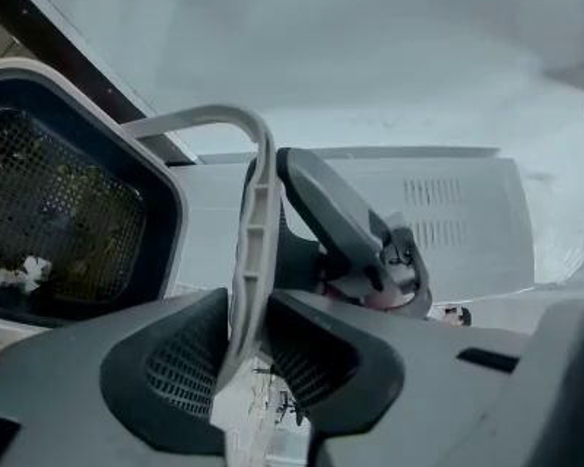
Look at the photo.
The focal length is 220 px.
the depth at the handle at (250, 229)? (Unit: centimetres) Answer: 10.2
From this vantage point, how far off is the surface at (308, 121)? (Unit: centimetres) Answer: 35.1
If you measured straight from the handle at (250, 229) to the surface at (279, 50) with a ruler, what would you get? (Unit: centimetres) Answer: 24.7
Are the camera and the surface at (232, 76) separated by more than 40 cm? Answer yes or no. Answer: No
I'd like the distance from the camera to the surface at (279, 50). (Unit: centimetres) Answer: 21.3
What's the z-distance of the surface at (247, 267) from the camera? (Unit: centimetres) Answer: 10.1
